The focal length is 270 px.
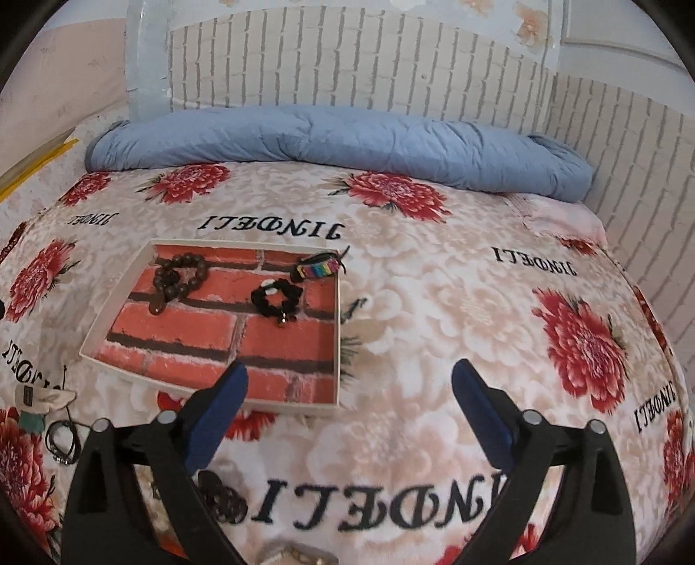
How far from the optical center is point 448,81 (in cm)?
84.2

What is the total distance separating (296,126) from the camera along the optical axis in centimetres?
69.5

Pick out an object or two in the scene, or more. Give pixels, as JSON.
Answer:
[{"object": "dark carved-bead bracelet", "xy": [224, 500]}]

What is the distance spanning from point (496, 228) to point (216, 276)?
2.044 ft

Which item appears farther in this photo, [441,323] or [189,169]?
[189,169]

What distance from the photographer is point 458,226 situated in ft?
1.837

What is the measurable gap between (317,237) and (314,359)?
0.799 ft

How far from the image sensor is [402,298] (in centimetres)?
37.9

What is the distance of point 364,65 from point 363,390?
3.822 ft

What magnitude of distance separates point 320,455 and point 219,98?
1.359 m

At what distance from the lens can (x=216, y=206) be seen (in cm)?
51.9

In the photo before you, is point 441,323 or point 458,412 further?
point 441,323

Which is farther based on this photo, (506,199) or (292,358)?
(506,199)

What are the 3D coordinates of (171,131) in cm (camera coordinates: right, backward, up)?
(-61.9, -66.9, 53.6)

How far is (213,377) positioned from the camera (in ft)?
0.850

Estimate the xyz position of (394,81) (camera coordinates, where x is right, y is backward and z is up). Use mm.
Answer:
(191, -875, 855)

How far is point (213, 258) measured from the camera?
0.391 meters

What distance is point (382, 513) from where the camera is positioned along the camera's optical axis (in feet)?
0.586
